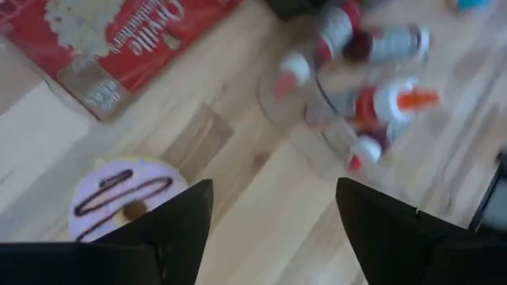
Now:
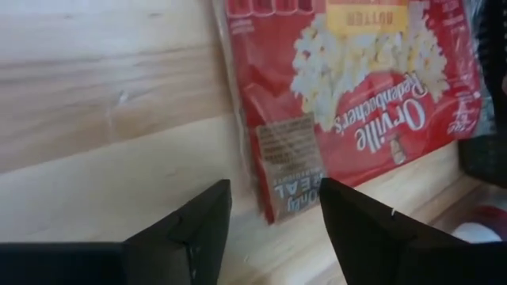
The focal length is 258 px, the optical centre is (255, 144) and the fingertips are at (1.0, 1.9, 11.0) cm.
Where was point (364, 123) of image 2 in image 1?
[134, 36]
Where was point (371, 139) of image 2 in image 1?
[145, 43]
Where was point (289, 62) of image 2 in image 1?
[48, 31]
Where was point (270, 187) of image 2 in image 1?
[85, 102]
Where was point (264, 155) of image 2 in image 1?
[71, 87]
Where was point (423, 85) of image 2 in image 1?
out of view
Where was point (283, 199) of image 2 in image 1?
[98, 105]
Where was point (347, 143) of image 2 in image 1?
[126, 55]
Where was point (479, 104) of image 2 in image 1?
out of view
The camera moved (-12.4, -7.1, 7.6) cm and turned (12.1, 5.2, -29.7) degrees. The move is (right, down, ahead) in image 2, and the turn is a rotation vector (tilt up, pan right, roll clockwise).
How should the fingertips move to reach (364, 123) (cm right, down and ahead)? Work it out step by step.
In image 1: (134, 36)
Lens distortion: small
Without the rotation = (134, 36) rotated by (-12.1, -5.2, 29.7) degrees = (171, 43)
Shift in x = 171 - 364 = -193 px
Pixels from centre = 171 - 255 = -84 px
Depth = (focal length * move right - pixels from centre * move ahead) / shift = (258 * (-12.4) - (-84) * 7.6) / (-193) = (-3199.2 - (-638.4)) / (-193) = -2560.8 / (-193) = 13.3 cm
Right of the camera = (x - centre x) * depth / focal length = (364 - 255) * 13.3 / 258 = 5.6 cm
Down from the camera = (y - centre y) * depth / focal length = (123 - 144) * 13.3 / 258 = -1.1 cm
Offset = (right, down, depth) - fingertips = (5.6, -1.1, 13.3) - (1.0, 1.9, 11.0) = (4.6, -3.0, 2.3) cm
Is that point where the fingertips would close? no
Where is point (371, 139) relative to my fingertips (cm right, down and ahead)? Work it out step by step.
In image 1: (145, 43)
Lens distortion: small
Without the rotation = (145, 43) rotated by (-12.1, -5.2, 29.7) degrees = (176, 53)
Shift in x = 176 - 371 = -195 px
Pixels from centre = 176 - 255 = -79 px
Depth = (focal length * move right - pixels from centre * move ahead) / shift = (258 * (-12.4) - (-79) * 7.6) / (-195) = (-3199.2 - (-600.4)) / (-195) = -2598.8 / (-195) = 13.3 cm
Right of the camera = (x - centre x) * depth / focal length = (371 - 255) * 13.3 / 258 = 6.0 cm
Down from the camera = (y - centre y) * depth / focal length = (139 - 144) * 13.3 / 258 = -0.3 cm
Offset = (right, down, depth) - fingertips = (6.0, -0.3, 13.3) - (1.0, 1.9, 11.0) = (5.0, -2.2, 2.3) cm
Is that point where the fingertips would close? no
